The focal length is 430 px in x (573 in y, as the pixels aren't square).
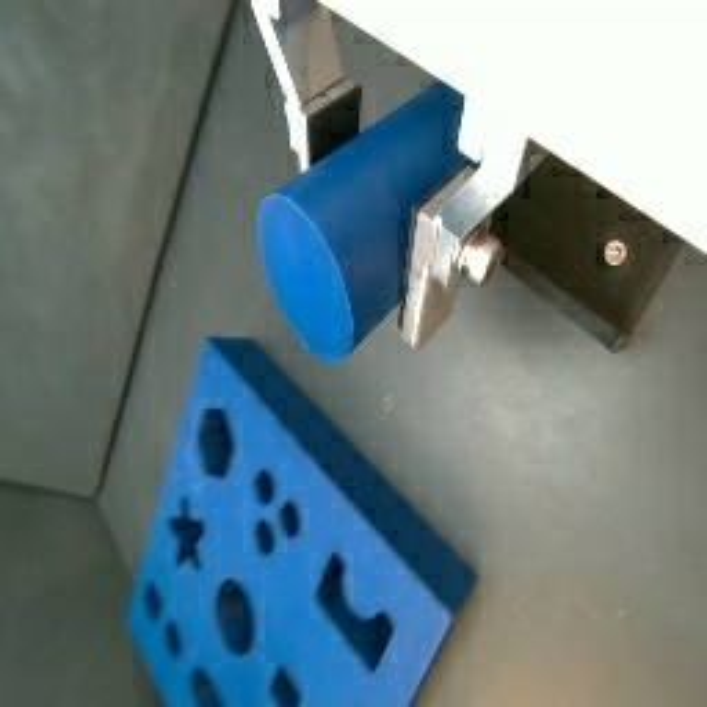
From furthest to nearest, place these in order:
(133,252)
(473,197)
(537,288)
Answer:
(133,252)
(537,288)
(473,197)

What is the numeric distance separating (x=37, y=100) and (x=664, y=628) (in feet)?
1.748

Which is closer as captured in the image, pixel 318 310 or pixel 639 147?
pixel 639 147

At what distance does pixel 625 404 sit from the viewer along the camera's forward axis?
225 mm

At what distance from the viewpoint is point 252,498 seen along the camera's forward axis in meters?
0.306

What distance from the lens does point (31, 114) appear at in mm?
378

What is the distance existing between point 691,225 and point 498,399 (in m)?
0.207

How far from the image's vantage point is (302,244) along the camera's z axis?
0.119 m

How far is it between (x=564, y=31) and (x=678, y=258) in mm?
200

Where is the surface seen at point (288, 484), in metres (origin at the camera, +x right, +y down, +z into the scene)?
(-0.038, 0.064, 0.288)

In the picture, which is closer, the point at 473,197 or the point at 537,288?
the point at 473,197

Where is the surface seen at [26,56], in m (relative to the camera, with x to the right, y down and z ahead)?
(-0.270, -0.191, 0.364)

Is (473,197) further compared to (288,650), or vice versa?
(288,650)

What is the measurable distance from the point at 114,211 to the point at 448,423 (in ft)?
1.146

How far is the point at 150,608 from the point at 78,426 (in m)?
0.195

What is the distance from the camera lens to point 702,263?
0.208 metres

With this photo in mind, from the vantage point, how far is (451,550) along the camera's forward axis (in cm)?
27.6

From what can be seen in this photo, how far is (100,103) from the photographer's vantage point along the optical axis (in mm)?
384

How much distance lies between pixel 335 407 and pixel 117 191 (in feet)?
0.886

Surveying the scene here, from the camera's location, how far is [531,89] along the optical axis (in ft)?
0.230

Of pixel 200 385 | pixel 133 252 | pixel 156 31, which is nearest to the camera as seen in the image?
pixel 200 385

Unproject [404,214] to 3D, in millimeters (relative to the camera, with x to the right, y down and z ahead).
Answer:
(17, -31, 124)

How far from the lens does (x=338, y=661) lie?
267 millimetres
